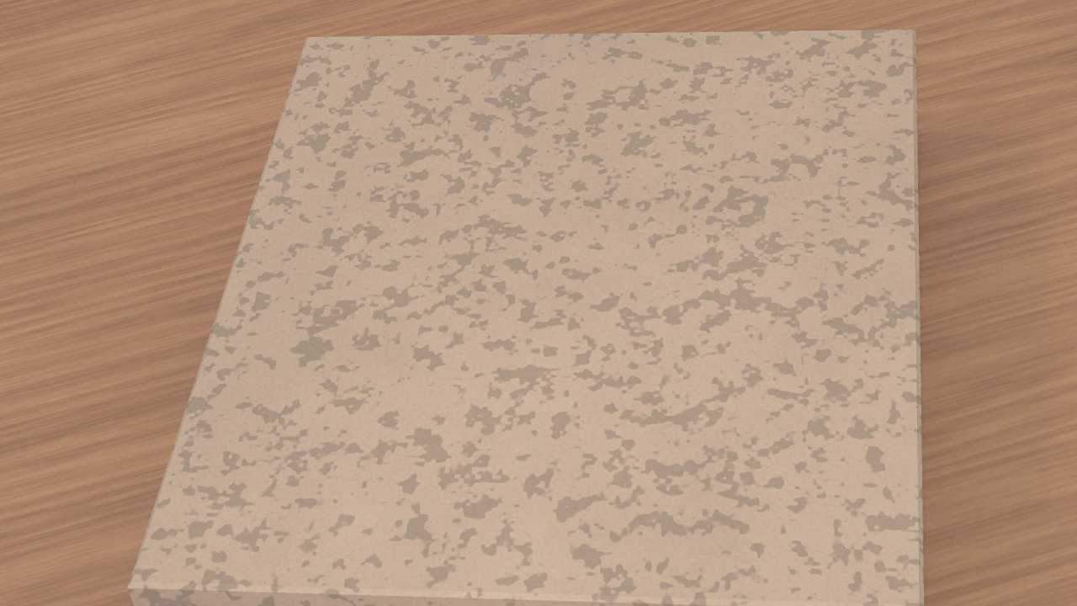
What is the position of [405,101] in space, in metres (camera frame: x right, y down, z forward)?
(-0.030, -0.045, 0.478)

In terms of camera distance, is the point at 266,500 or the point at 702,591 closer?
the point at 702,591

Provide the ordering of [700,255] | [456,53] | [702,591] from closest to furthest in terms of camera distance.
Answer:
1. [702,591]
2. [700,255]
3. [456,53]

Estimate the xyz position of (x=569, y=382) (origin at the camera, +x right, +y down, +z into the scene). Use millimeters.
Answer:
(6, 15, 409)

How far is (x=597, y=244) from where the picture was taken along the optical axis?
43.7 centimetres

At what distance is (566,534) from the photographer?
381mm

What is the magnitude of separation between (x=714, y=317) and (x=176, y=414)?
12.1 cm

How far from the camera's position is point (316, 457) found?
15.81 inches

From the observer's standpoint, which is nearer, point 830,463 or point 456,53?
point 830,463

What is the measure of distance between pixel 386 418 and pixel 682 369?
0.058m

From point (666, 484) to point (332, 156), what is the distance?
12.3 cm

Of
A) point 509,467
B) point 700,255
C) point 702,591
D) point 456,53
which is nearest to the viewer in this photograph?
point 702,591

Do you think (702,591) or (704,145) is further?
(704,145)

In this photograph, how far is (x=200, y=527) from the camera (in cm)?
39.2

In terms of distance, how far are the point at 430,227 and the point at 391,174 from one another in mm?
21

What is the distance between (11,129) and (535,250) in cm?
16.8

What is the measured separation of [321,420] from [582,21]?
174 millimetres

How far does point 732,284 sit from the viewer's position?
1.391 ft

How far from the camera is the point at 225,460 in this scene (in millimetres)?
403

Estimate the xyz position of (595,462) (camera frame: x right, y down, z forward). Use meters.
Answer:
(0.010, 0.029, 0.393)

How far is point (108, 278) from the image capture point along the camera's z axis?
49.1 cm

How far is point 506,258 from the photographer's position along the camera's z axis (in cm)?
43.7

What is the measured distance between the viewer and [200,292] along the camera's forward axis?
0.484 metres
